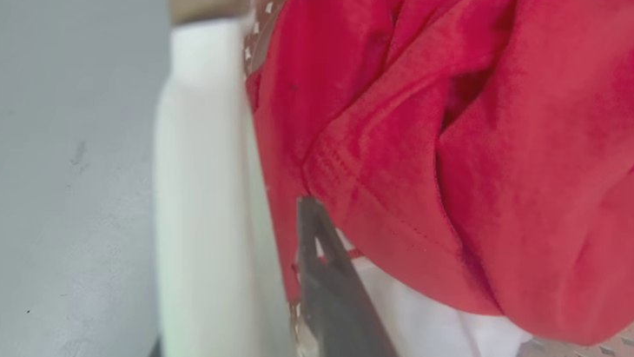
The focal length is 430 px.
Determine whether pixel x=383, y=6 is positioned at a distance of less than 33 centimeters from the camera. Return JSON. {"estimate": true}
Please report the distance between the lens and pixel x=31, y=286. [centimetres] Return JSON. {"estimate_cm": 32.6}
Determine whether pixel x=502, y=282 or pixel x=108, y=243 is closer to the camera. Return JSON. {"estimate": "pixel x=502, y=282"}
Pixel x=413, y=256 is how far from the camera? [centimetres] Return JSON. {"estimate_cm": 15.1}
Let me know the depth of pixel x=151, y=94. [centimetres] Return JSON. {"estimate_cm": 35.5}
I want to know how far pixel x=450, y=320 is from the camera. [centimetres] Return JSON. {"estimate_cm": 15.5}
